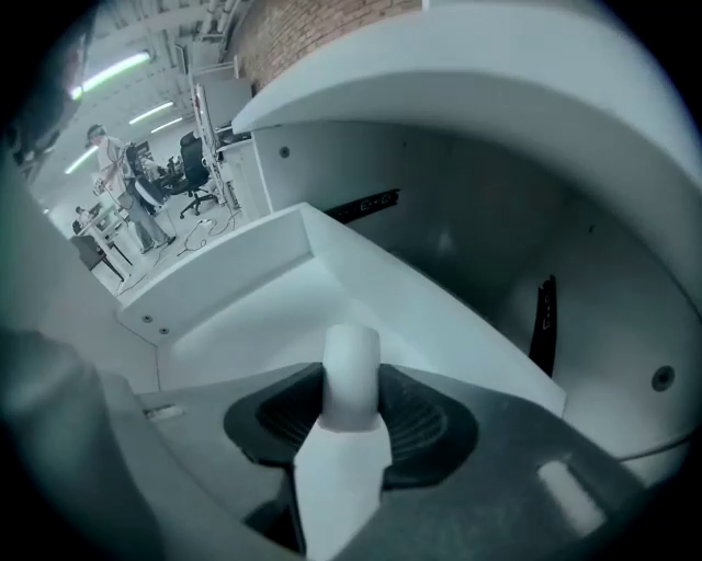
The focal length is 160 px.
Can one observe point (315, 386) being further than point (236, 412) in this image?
Yes

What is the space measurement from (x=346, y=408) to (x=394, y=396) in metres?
0.03

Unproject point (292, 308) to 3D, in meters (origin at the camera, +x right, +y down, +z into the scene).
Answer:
(-0.079, 0.038, 0.207)

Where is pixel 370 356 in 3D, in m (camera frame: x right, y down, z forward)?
(0.011, 0.050, 0.102)

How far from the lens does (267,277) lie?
0.23m

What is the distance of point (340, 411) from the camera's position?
0.287ft

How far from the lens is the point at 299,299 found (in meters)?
0.22

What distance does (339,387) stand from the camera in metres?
0.09

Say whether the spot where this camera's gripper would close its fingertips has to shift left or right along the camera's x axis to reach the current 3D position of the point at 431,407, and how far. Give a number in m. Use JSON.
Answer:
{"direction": "right", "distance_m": 0.039}

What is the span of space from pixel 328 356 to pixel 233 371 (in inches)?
5.72

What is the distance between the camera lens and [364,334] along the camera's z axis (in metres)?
0.11

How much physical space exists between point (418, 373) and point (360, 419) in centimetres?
4.7

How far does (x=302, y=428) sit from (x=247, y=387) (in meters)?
0.05

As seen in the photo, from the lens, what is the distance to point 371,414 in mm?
89

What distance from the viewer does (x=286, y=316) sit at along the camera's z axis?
7.88 inches

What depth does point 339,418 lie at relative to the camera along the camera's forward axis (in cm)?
8.7

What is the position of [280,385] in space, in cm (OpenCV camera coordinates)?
(-3.5, 5.1, 6.9)

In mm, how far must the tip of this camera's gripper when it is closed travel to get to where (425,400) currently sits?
61

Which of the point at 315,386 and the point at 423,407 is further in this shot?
the point at 315,386

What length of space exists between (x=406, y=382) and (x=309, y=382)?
0.177 ft

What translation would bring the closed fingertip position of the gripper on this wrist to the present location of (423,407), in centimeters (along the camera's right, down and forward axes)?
(3.7, 0.2, -4.8)

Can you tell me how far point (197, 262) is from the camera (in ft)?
0.56
